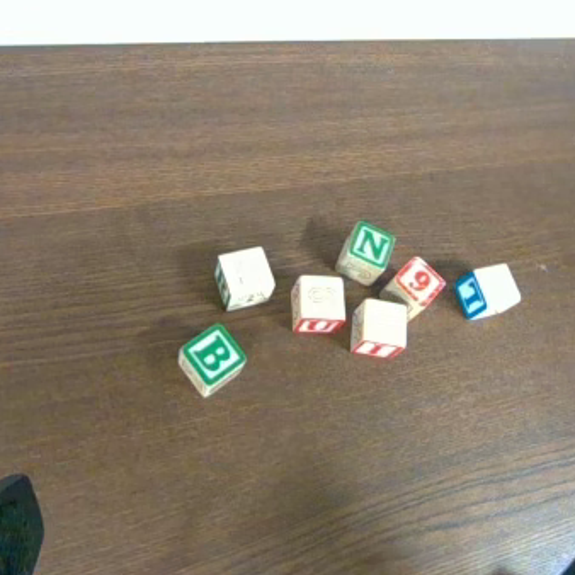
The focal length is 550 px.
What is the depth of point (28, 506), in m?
0.091
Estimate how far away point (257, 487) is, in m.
0.343
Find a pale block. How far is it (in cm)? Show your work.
Position in the image: (242, 278)
Edge pixels: (218, 285), (271, 271)
Apparent span = sqrt((271 - 218)^2 + (285 - 271)^2) = 55 px
Real span: about 3.5 cm
Depth = focal length * real span / apparent span = 550 * 3.5 / 55 = 35.0 cm
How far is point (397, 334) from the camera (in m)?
0.372
